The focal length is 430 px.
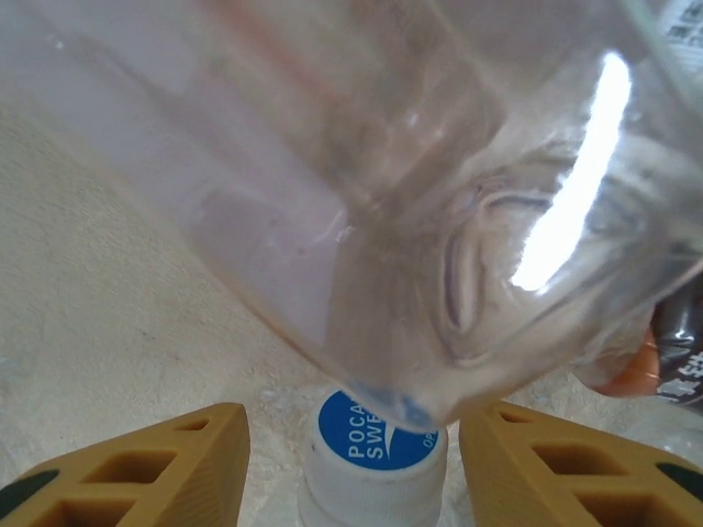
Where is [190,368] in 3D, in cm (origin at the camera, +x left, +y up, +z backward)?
(4.5, -3.1, -12.4)

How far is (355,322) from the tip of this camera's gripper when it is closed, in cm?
2.7

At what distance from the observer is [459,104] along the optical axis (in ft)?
0.294

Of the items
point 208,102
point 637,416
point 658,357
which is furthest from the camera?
point 637,416

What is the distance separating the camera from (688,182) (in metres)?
0.093

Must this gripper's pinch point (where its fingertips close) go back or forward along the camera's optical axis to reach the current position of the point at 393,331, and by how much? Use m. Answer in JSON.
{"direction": "forward", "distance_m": 0.019}

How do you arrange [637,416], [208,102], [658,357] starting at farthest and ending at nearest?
[637,416], [208,102], [658,357]

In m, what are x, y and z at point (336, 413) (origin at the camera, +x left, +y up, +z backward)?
(0.002, -0.032, -0.090)

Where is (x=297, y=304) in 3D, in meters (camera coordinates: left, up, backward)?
(0.013, -0.011, -0.112)

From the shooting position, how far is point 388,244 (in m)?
0.103

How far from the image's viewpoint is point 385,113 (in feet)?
0.299

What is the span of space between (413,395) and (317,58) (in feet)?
0.282

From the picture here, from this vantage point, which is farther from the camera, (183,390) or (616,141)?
(183,390)

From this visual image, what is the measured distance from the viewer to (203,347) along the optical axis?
0.120 metres

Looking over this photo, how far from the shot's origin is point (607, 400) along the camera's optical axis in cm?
11.9

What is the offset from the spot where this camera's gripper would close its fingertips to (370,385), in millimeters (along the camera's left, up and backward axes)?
(-6, 0, -24)

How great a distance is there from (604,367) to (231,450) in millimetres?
72

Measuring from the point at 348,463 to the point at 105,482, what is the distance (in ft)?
0.132

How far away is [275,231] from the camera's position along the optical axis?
0.104 metres

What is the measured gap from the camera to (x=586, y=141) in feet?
0.299

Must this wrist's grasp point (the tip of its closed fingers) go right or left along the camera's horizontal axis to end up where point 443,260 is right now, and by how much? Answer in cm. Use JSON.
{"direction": "right", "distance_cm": 2.2}

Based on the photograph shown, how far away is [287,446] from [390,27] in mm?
119

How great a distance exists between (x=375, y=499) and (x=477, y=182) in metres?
0.068

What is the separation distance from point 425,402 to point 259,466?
2.48 inches

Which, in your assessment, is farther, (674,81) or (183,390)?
(183,390)

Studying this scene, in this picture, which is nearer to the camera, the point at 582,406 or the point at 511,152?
the point at 511,152

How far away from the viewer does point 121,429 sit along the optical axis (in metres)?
0.136
